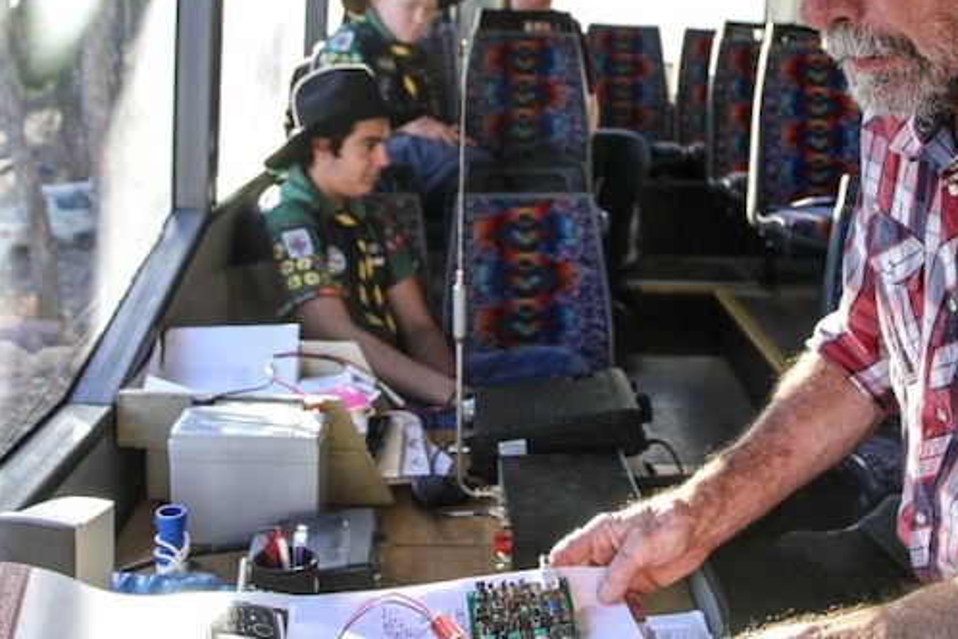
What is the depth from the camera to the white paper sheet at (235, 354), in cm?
208.4
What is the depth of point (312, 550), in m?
1.524
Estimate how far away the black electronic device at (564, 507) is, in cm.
169.9
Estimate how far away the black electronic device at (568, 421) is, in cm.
191.3
